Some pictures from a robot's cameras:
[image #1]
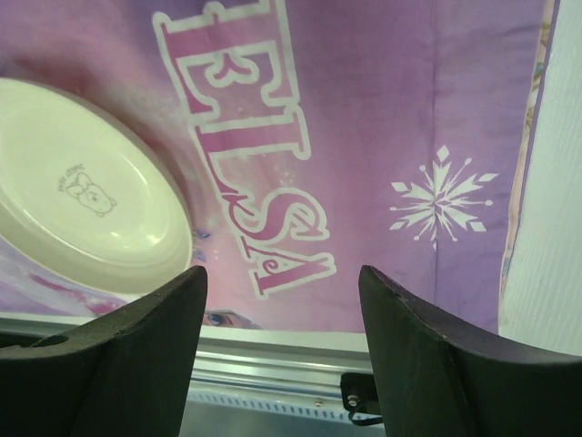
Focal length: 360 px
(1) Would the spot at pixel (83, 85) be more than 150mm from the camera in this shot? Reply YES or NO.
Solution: YES
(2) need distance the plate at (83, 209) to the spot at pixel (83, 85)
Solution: 115mm
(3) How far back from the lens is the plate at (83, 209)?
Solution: 299mm
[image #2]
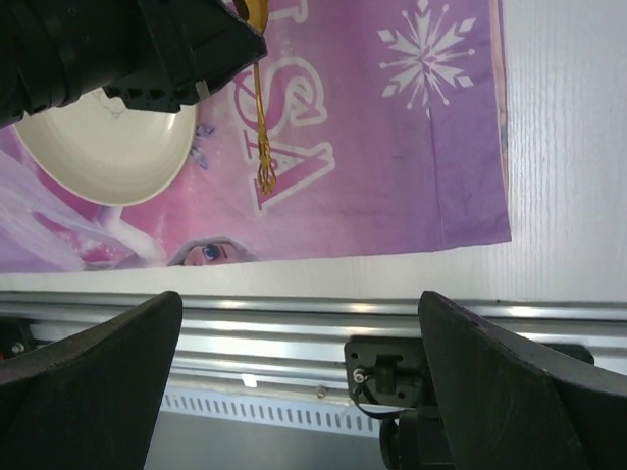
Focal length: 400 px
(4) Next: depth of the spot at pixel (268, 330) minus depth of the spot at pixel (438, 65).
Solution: 120mm
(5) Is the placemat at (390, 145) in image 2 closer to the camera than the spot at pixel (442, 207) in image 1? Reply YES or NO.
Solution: NO
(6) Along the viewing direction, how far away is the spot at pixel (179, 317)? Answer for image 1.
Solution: 109mm
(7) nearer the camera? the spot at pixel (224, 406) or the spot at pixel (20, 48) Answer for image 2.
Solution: the spot at pixel (20, 48)
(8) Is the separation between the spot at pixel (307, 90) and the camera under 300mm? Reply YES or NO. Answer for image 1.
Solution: YES
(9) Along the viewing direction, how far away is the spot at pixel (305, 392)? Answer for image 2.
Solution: 405mm
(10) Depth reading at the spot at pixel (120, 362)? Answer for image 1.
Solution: 72mm
